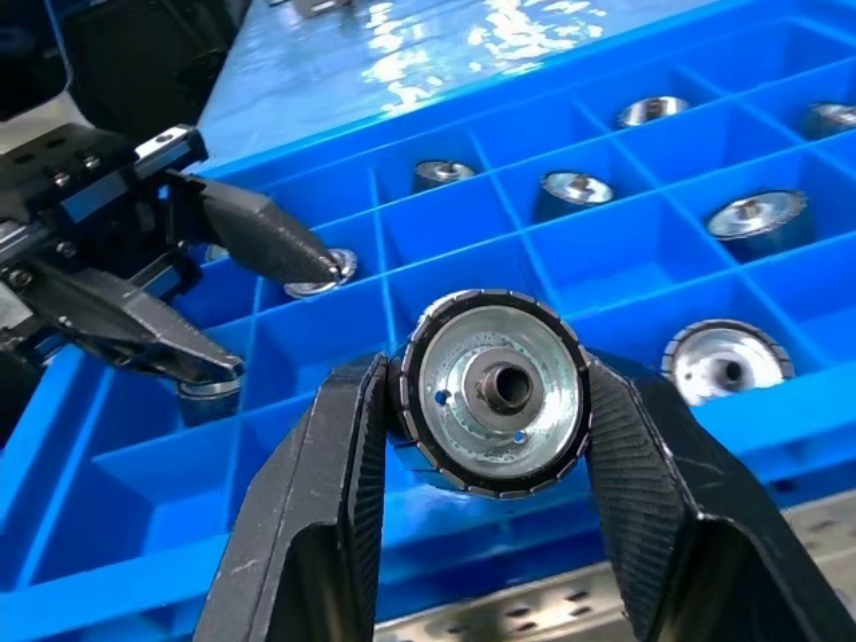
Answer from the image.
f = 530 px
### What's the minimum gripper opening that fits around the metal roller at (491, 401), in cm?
3.6

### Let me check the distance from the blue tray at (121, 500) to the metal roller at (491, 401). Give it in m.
0.150

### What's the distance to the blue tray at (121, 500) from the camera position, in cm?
17.9

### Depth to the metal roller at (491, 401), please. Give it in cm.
9.7

